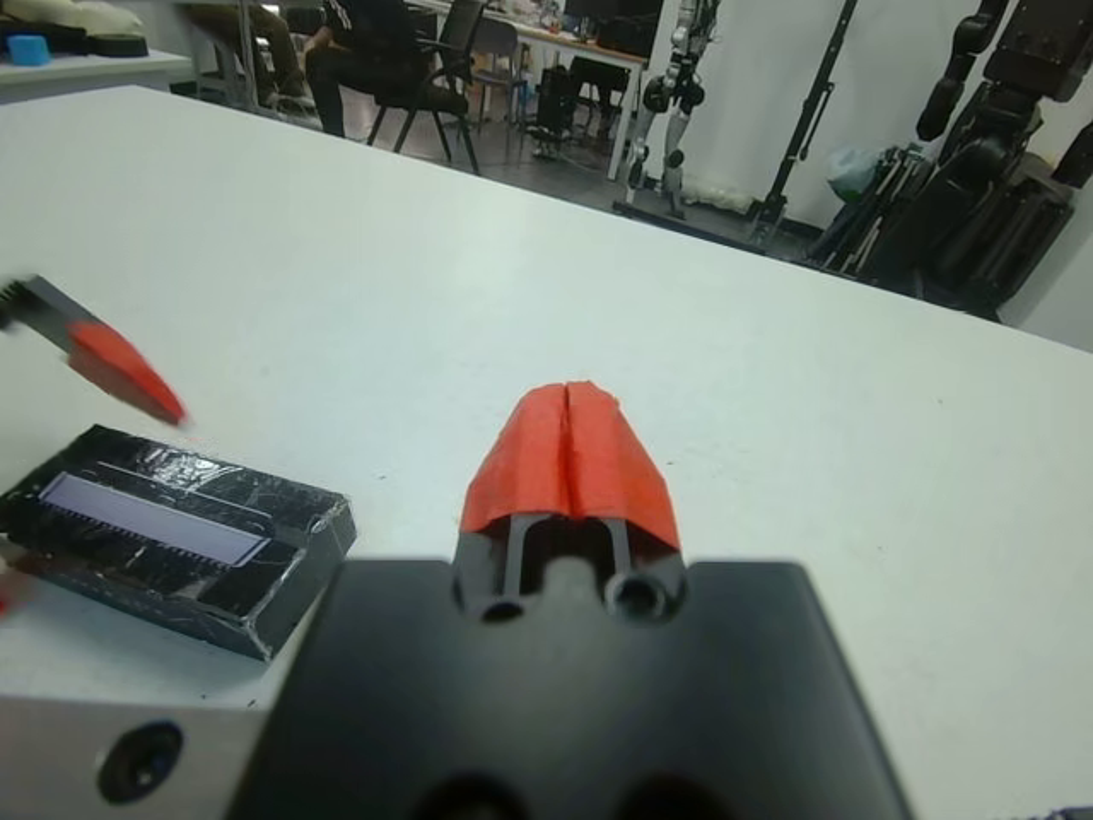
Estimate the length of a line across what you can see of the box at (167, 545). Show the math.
Physical size ~ 6.2 cm
Endpoints: (141, 618), (200, 454)
Size in pixels = sqrt((200 - 141)**2 + (618 - 454)**2) = 174 px
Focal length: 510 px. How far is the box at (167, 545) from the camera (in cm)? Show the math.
Depth = focal length * physical size / size in pixels = 510 * 6.2 / 174 = 18.2 cm
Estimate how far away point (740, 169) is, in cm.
318.1
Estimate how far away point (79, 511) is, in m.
0.175
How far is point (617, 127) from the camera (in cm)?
404.5
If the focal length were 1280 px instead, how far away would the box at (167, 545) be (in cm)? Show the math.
Depth = focal length * physical size / size in pixels = 1280 * 6.2 / 174 = 45.6 cm
